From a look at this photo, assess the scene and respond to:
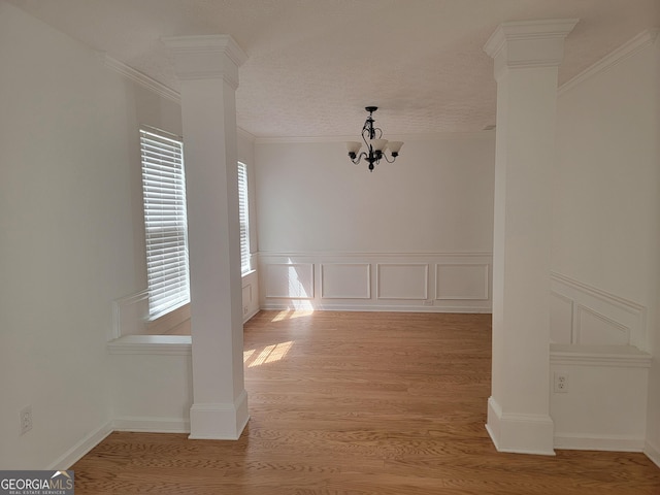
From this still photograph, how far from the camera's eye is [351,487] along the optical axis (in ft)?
8.01

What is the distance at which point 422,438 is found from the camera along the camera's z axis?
2934 millimetres

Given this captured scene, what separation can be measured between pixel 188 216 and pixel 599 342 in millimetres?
3109

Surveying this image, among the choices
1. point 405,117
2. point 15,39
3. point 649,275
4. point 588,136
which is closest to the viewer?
point 15,39

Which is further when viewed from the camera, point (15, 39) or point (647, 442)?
point (647, 442)

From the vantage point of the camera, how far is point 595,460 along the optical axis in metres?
2.66

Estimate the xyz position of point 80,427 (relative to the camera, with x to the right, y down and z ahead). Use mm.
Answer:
(-1583, 1144, 2803)

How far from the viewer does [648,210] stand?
8.88 ft

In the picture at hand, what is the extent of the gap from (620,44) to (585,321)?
2035 mm

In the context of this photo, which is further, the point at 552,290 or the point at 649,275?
the point at 552,290

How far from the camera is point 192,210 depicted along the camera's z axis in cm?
286

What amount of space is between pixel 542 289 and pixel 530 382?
59 centimetres

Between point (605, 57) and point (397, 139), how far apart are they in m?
3.41

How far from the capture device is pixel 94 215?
2.92m

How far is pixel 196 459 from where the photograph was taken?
2723 millimetres

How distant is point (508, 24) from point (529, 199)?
3.29 feet

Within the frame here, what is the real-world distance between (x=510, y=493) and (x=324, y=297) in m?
4.48

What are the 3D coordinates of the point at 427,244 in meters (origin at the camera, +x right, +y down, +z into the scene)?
(1.43, -0.04, 6.46)

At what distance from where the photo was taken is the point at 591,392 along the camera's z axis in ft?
9.12

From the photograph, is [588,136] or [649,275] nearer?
[649,275]

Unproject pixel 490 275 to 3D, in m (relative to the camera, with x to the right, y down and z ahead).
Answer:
(2.34, 0.41, 6.42)

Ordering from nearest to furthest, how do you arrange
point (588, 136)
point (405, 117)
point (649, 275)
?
point (649, 275) → point (588, 136) → point (405, 117)

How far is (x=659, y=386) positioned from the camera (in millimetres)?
2613
